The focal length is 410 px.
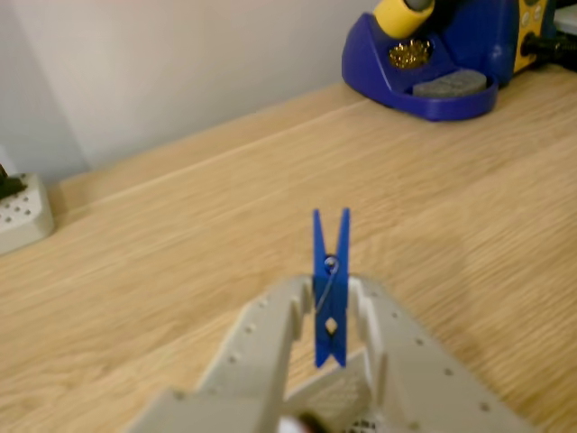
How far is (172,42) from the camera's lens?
14.89 inches

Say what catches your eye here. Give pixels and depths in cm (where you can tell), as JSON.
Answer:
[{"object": "blue tool stand", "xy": [432, 62]}, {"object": "white perforated block", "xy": [22, 211], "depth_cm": 28.0}, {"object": "peg", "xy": [330, 288]}]

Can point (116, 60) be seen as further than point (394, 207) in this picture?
Yes

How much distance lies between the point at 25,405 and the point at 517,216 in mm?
325

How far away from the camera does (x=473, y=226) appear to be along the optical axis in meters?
0.232

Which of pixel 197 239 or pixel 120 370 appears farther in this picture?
pixel 197 239

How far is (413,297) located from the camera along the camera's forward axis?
20.1 cm

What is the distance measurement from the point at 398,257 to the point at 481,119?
191 millimetres

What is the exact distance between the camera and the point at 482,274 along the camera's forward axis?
20.3cm

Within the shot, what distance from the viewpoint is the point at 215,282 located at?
0.234m

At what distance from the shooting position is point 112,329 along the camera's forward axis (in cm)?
21.3

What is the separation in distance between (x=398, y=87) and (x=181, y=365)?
29.4cm

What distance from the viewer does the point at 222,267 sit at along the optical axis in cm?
24.3

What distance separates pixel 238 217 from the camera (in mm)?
276

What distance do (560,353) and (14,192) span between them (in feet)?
1.338

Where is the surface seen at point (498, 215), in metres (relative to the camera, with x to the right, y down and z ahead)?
(0.140, 0.007, 0.236)

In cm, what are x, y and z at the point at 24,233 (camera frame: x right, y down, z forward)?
(-20.2, 2.2, 27.4)

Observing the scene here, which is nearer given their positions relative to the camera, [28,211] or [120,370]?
[120,370]
